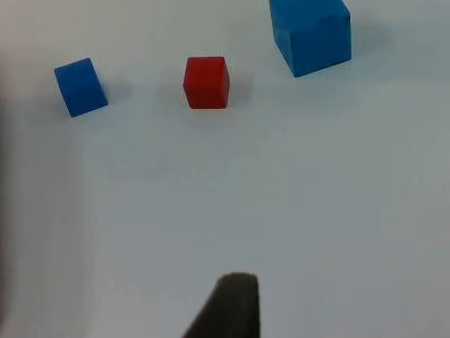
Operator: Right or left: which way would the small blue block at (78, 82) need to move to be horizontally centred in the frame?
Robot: right
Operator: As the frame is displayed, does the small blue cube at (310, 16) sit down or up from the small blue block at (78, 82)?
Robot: up
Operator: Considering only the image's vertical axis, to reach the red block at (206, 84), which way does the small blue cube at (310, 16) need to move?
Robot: down
